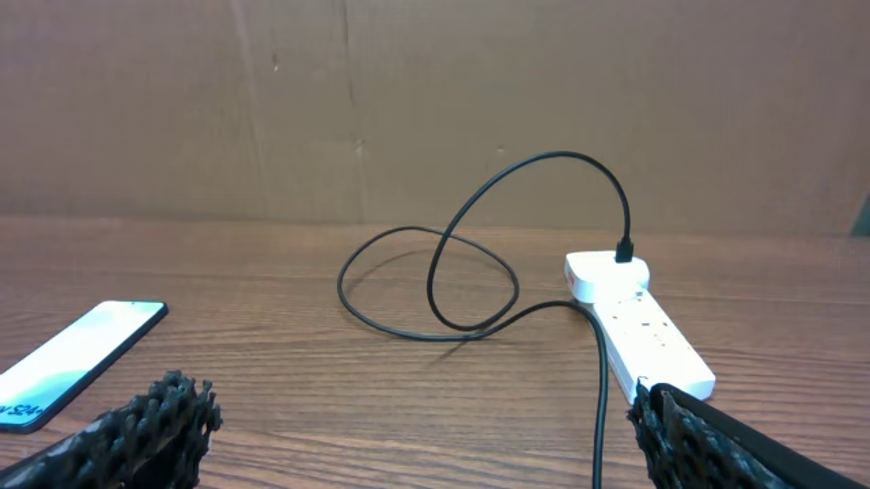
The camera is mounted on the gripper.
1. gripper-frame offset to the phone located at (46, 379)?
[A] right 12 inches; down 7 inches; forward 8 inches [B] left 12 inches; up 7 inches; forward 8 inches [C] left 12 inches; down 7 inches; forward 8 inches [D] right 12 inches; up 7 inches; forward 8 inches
C
